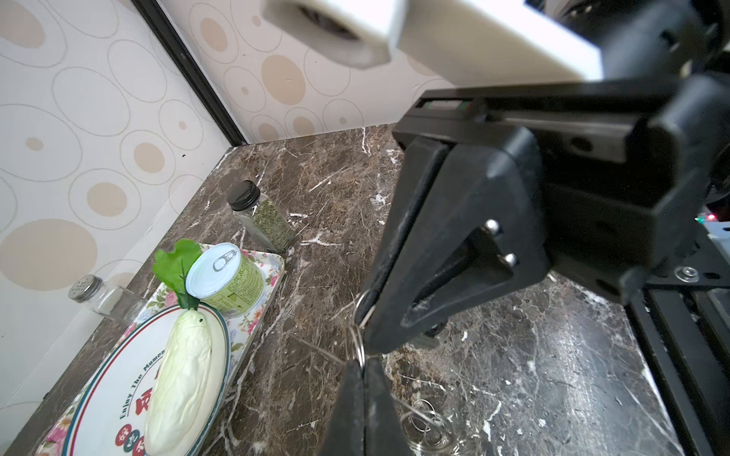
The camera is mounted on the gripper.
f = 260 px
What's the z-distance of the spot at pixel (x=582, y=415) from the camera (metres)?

approximately 0.208m

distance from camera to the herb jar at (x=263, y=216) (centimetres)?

approximately 35.6cm

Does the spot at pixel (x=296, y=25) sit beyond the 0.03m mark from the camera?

yep

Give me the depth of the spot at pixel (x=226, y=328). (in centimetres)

approximately 31.0cm

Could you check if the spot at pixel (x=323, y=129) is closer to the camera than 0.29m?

nope

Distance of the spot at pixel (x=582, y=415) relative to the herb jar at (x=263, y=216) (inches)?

approximately 15.1in

